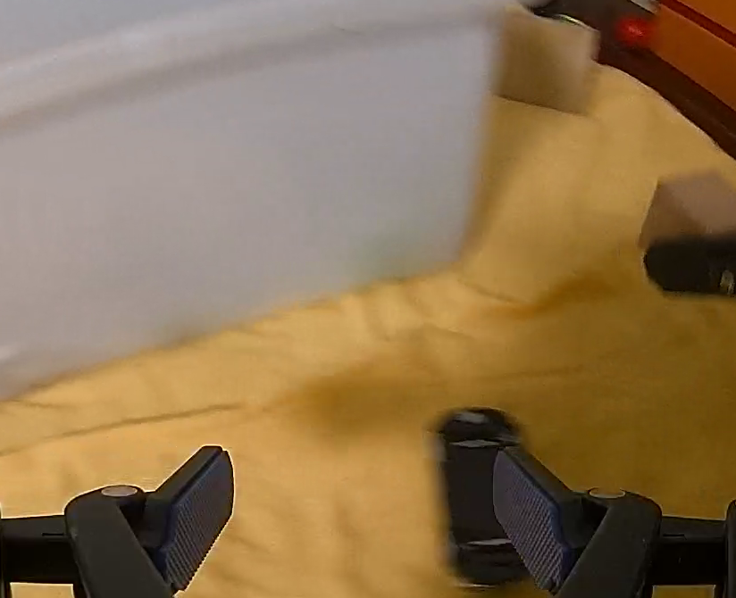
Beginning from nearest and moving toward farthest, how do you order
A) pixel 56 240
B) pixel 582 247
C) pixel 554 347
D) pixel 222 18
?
pixel 222 18 → pixel 56 240 → pixel 554 347 → pixel 582 247

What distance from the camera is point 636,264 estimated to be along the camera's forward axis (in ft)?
0.93

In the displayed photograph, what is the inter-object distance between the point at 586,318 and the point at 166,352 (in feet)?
0.57

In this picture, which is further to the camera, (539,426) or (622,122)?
(622,122)

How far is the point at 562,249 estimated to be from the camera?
0.30m

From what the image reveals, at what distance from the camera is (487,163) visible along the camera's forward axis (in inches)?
14.17

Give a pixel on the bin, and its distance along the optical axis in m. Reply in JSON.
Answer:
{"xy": [149, 159], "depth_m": 0.203}

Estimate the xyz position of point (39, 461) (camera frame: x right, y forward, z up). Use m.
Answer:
(-0.120, 0.219, -0.060)

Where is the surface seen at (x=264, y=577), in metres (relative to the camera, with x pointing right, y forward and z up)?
(-0.032, 0.193, -0.086)

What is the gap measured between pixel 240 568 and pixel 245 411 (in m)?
0.06

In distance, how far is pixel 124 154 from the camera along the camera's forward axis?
198mm

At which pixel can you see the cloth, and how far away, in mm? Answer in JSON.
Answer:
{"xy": [274, 444], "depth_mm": 229}

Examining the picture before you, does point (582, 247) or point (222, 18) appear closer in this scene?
point (222, 18)

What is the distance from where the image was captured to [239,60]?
19.0 centimetres

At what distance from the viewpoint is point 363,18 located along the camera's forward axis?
189 mm

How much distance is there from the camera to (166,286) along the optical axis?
244 millimetres

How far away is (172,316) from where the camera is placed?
0.836 feet

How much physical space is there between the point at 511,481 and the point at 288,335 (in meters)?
0.16
